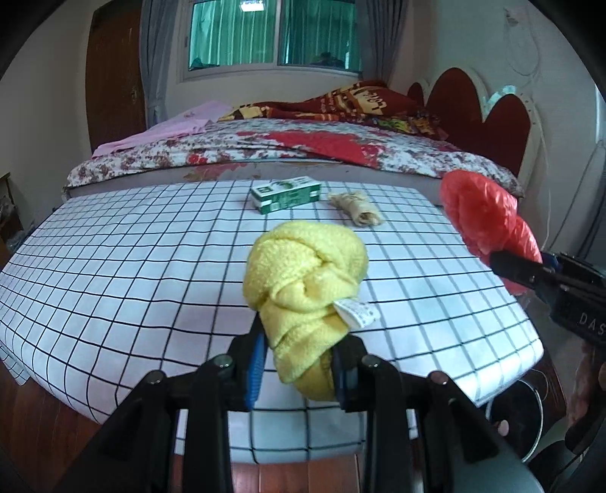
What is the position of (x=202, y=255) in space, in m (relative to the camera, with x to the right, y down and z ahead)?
(-0.134, -0.005, 0.318)

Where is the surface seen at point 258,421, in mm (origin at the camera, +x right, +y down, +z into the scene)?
(-31, 133, 154)

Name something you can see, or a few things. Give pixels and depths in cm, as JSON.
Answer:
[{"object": "checked table", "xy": [113, 273], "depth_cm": 27.2}, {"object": "knotted yellow cloth", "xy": [303, 273], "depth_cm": 9.6}, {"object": "crumpled paper wad", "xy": [355, 208], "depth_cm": 37.7}, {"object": "green box", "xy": [286, 194], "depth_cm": 41.8}]

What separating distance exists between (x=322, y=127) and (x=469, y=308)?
0.855m

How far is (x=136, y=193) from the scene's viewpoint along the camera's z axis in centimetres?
49.8

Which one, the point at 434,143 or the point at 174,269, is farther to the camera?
the point at 434,143

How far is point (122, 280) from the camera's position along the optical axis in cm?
26.3

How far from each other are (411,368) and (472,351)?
89mm

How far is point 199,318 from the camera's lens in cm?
23.2

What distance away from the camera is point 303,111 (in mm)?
1328

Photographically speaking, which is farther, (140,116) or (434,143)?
(140,116)

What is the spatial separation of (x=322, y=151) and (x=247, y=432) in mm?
628

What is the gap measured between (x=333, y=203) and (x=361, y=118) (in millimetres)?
1153

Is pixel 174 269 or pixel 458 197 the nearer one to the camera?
pixel 458 197

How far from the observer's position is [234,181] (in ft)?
1.788

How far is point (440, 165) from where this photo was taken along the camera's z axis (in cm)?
60.9

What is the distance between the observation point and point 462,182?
4.44 inches

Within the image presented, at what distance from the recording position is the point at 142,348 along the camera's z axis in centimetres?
19.1
